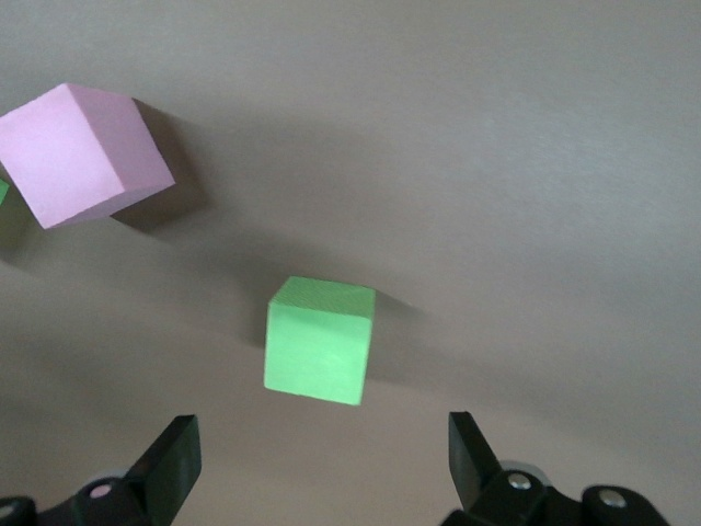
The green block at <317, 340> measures 6 centimetres across.
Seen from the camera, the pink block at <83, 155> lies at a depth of 23 centimetres.
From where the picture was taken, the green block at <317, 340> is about 25 centimetres away.
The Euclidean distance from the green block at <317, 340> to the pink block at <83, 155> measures 17 centimetres.
